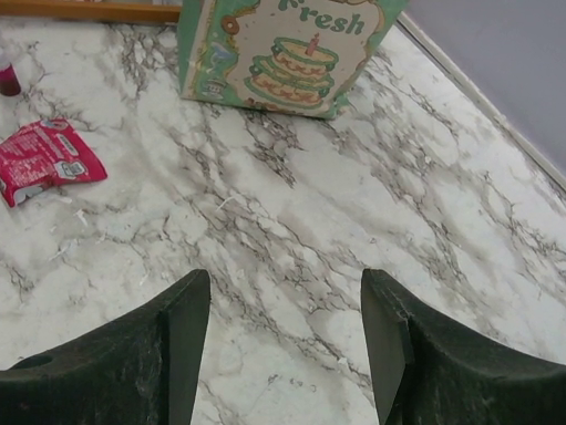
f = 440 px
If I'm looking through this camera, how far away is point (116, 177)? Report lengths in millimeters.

Close to 441 mm.

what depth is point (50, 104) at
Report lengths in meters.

Around 0.473 m.

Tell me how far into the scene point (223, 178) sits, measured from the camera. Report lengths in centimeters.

About 46.5 cm.

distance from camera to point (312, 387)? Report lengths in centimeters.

The camera is 36.8 cm from point (312, 387).

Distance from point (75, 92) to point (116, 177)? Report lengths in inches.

4.9 in or so.

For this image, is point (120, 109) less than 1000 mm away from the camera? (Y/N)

Y

